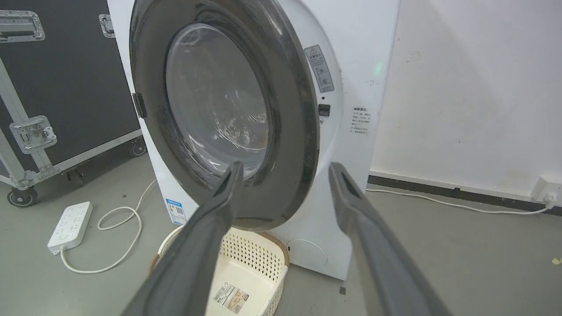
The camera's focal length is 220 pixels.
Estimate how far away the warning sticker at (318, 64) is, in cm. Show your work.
Actual span ≈ 8.1 cm
Opposite edges: (311, 46), (328, 91)
Span in pixels = √((328 − 311)² + (91 − 46)²) = 48 px
Depth = focal length × actual span / span in pixels = 220 × 8.1 / 48 = 37.1 cm
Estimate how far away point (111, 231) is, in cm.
78.6
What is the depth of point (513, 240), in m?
0.685
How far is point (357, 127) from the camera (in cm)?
37.8
